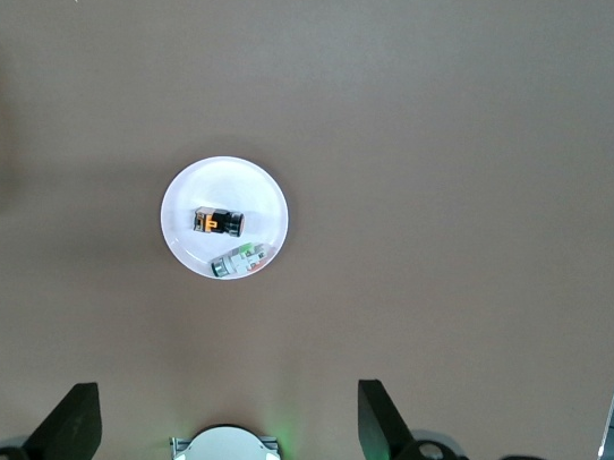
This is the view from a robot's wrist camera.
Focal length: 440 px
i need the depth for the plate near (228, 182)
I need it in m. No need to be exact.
I'd say 0.63m.
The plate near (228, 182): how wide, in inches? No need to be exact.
It measures about 7in.
